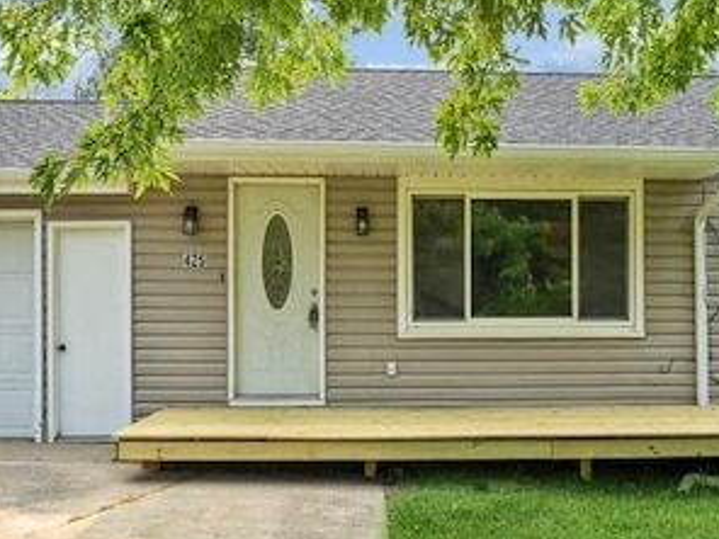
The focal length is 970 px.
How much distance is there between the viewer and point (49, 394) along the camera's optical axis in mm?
8959

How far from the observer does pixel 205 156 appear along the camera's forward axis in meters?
8.12

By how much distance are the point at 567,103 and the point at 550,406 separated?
3258 mm

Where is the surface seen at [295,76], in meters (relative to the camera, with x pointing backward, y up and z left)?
(-4.63, 0.91, 0.30)

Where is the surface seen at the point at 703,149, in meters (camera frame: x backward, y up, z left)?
(-8.17, 1.03, -2.95)

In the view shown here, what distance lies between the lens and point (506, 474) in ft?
25.0

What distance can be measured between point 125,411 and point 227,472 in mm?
1664

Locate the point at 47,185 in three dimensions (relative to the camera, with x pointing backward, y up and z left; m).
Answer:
(-4.05, 0.34, 1.26)

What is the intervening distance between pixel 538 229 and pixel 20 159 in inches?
187

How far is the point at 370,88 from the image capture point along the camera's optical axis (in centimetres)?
1062

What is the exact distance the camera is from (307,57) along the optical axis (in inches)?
181

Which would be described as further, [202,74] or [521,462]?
[521,462]

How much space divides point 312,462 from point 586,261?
3104mm

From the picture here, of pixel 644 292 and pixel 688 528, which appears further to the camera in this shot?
pixel 644 292

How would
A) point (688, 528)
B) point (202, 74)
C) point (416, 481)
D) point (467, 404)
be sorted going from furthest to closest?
point (467, 404)
point (416, 481)
point (688, 528)
point (202, 74)

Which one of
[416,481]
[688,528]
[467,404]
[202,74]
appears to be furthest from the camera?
[467,404]

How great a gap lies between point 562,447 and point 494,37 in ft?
14.8

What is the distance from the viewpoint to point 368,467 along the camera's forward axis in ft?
24.7

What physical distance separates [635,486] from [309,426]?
8.37ft

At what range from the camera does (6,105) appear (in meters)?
11.4

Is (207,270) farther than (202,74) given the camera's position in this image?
Yes

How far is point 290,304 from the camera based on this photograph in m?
8.89

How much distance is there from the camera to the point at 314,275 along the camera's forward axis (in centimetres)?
883
